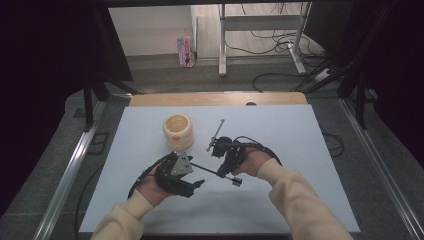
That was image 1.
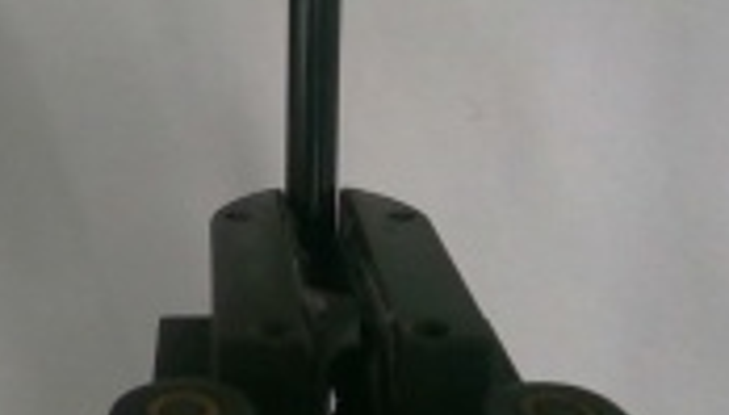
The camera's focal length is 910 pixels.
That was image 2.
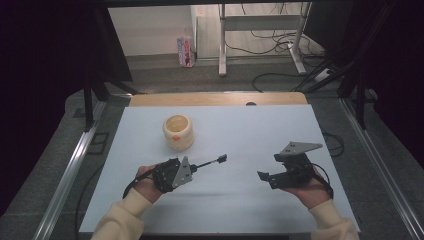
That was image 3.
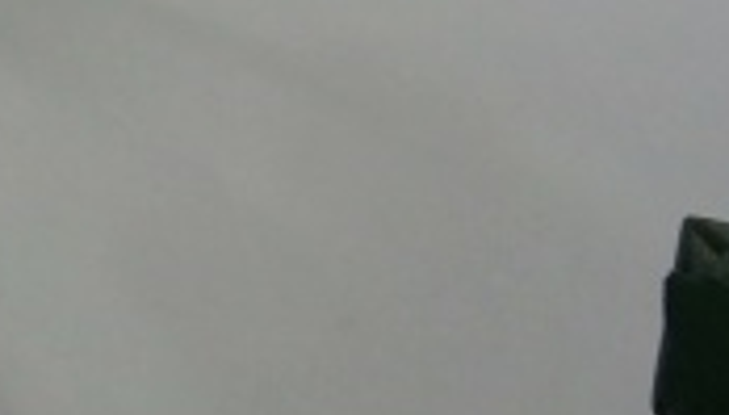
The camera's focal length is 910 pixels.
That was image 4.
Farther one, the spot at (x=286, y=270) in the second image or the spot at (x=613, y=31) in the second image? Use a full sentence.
Comparing how far the spot at (x=286, y=270) in the second image and the spot at (x=613, y=31) in the second image are from the camera, the farther is the spot at (x=613, y=31) in the second image.
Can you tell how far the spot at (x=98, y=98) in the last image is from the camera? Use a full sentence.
The image puts the spot at (x=98, y=98) in the last image at a depth of 269 mm.
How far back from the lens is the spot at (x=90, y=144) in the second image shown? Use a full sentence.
Along the camera's viewing axis, the spot at (x=90, y=144) in the second image shown is 200 mm out.
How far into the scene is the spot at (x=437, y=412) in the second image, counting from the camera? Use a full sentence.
The estimated depth of the spot at (x=437, y=412) in the second image from the camera is 79 mm.
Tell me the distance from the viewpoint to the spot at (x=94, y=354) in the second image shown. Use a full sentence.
The distance between the lens and the spot at (x=94, y=354) in the second image shown is 200 mm.
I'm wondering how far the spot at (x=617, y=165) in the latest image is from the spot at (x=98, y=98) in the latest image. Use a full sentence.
A straight line from the spot at (x=98, y=98) in the latest image to the spot at (x=617, y=165) in the latest image would be 150 mm long.
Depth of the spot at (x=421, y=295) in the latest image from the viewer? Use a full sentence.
The spot at (x=421, y=295) in the latest image has a depth from the camera of 238 mm.
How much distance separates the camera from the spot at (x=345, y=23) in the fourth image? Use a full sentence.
The spot at (x=345, y=23) in the fourth image sits 286 mm from the camera.
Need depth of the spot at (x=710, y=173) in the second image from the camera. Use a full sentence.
The spot at (x=710, y=173) in the second image appears at a camera distance of 192 mm.
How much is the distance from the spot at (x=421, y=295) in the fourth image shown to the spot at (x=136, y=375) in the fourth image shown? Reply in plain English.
Straight-line distance, the spot at (x=421, y=295) in the fourth image shown to the spot at (x=136, y=375) in the fourth image shown: 75 mm.
